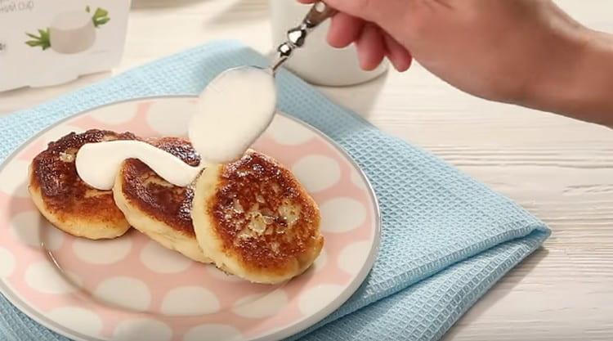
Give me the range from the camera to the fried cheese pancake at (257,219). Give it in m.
0.679 metres
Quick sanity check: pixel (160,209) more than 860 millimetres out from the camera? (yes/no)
no
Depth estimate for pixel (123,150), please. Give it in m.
0.703 metres
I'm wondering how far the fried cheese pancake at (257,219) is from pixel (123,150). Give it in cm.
8.1 centimetres
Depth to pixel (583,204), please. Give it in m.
0.766 metres
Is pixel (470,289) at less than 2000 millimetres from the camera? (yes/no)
yes
